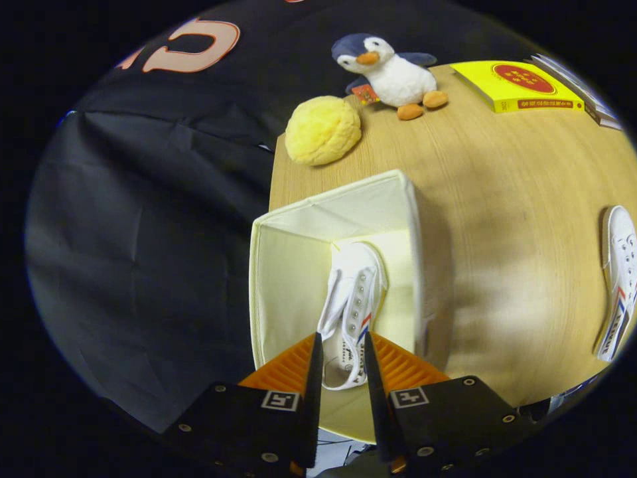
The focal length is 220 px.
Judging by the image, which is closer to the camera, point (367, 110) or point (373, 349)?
point (373, 349)

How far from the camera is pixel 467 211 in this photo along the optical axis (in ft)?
0.788

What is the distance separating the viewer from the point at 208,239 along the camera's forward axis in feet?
2.542

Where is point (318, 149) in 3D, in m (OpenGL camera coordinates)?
(-0.002, 0.183, -0.360)

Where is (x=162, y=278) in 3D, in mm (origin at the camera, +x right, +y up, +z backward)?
(-564, -151, -622)

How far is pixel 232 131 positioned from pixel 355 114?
60.8 centimetres

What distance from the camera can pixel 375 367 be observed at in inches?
3.67

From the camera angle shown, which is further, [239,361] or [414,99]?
[239,361]

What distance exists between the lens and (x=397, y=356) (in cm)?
10.0

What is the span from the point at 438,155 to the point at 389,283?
238mm

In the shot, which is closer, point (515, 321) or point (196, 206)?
point (515, 321)

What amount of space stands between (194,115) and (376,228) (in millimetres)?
822

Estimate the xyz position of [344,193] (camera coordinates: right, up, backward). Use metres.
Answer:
(0.021, 0.044, -0.178)

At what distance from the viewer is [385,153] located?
1.137 ft

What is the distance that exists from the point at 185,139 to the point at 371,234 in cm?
81.0

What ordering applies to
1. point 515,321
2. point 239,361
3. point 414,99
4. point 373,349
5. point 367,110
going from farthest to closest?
point 239,361, point 367,110, point 414,99, point 515,321, point 373,349

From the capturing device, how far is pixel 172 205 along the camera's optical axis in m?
0.682

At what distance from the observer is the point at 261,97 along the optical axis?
23.24 inches

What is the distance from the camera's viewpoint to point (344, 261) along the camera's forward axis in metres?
0.327

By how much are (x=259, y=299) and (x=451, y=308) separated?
0.787ft

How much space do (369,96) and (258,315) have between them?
0.441 m

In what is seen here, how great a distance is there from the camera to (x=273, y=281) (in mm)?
263

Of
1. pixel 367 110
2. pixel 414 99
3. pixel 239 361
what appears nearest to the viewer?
pixel 414 99
